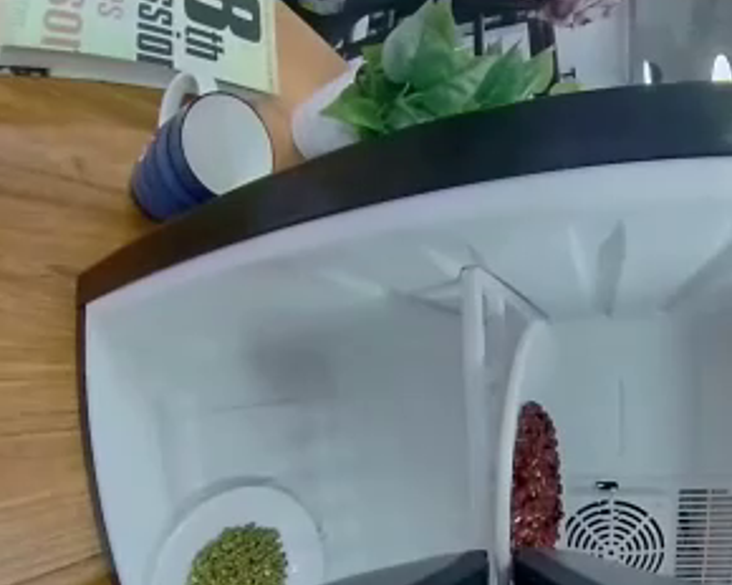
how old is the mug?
can't tell from a photo
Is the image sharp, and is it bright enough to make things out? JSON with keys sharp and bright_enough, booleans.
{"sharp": false, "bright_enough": true}
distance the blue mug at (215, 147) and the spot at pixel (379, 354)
19.9 cm
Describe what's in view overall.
A white container with a dark rim sits on a wooden surface, with small green bean-like pieces on a white dish and a pile of dark red ones further right. A blue mug with a white inside, a leafy green potted plant and a printed book are just beyond the rim. Dark gripper parts show at the bottom edge.
